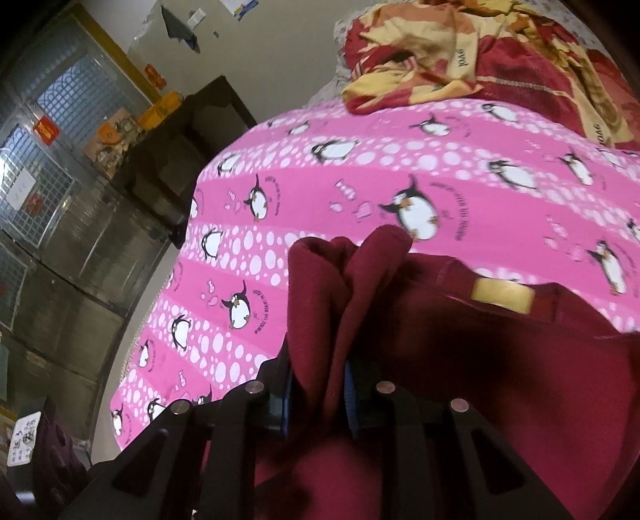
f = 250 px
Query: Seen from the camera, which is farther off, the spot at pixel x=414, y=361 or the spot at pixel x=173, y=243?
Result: I'd go with the spot at pixel x=173, y=243.
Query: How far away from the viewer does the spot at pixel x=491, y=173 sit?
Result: It's about 16.3 centimetres away.
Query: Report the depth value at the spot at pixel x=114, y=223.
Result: Depth: 158.6 centimetres.
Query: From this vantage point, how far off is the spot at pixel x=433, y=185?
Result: 17.9 centimetres or so.
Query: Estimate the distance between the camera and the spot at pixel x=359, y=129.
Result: I'd say 26.4 centimetres.
